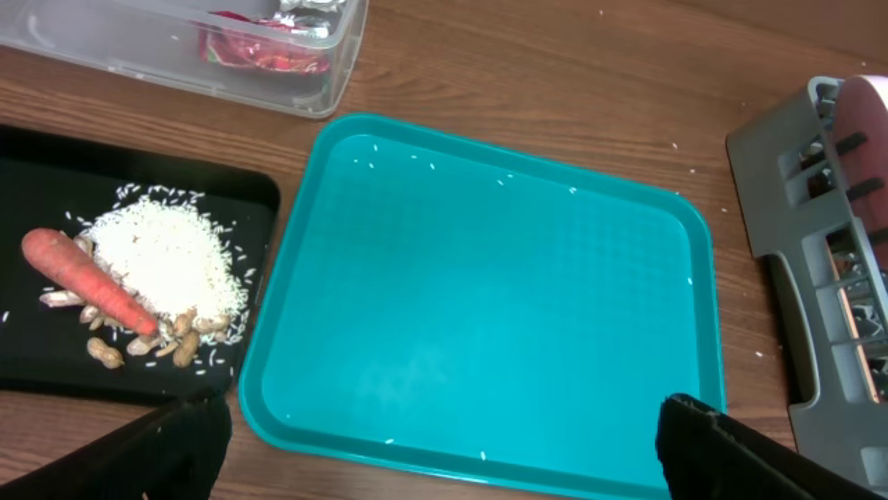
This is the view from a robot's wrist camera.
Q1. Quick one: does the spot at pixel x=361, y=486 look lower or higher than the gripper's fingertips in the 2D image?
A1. lower

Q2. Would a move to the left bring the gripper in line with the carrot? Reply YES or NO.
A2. YES

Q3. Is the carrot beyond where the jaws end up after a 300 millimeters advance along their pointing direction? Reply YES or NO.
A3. NO

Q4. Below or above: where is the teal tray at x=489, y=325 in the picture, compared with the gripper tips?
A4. above

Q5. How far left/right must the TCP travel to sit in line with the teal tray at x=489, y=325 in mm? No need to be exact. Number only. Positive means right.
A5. 39

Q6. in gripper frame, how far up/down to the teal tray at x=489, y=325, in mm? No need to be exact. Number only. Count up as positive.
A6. -162

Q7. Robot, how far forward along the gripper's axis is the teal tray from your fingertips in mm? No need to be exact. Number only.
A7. 258

